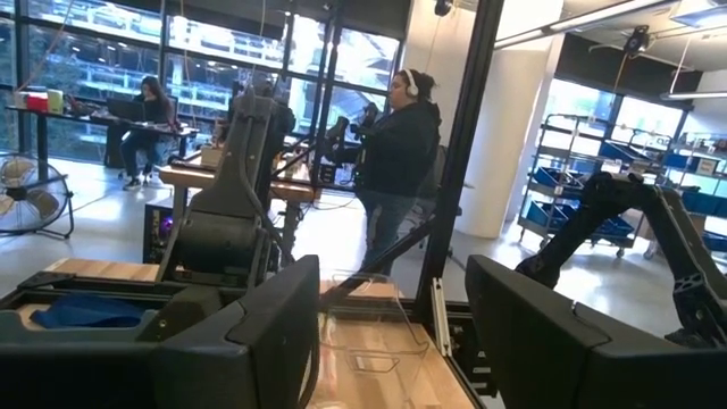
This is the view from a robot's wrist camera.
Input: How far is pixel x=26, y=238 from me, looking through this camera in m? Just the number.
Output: 2.69
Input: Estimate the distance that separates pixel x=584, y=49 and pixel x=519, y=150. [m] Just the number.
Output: 1.62
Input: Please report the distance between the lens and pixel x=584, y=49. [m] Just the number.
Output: 4.47
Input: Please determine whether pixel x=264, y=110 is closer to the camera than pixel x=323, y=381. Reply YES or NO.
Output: YES.
